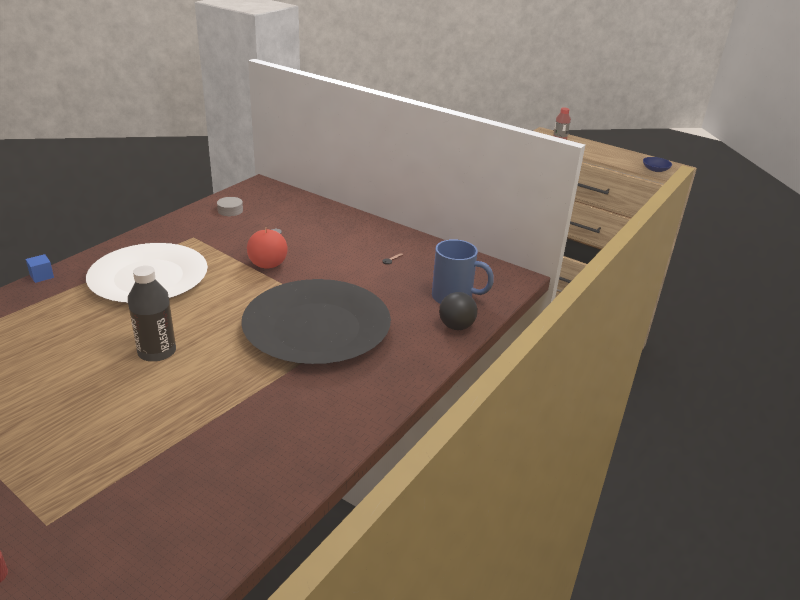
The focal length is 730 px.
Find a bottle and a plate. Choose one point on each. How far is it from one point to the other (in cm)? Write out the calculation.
Bottle: at (151, 316), depth: about 107.7 cm
Plate: at (316, 321), depth: about 122.5 cm
Offset across the image: about 22.7 cm
Depth offset = 122.5 - 107.7 = 14.8 cm
Distance = sqrt(offset across the image^2 + depth offset^2) = sqrt(22.7^2 + 14.8^2) = 27.1 cm
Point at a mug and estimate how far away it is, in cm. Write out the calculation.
Position in the image: (457, 270)
Edges: (433, 273), (484, 263)
Apparent span = sqrt((484 - 433)^2 + (273 - 263)^2) = 52 px
True span: about 9.0 cm
Depth = focal length * true span / apparent span = 730 * 9.0 / 52 = 126.3 cm
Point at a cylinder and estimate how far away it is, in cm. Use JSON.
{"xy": [230, 206], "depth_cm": 153.4}
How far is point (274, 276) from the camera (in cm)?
134.7
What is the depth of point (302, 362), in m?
1.103
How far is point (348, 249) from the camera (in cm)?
144.6
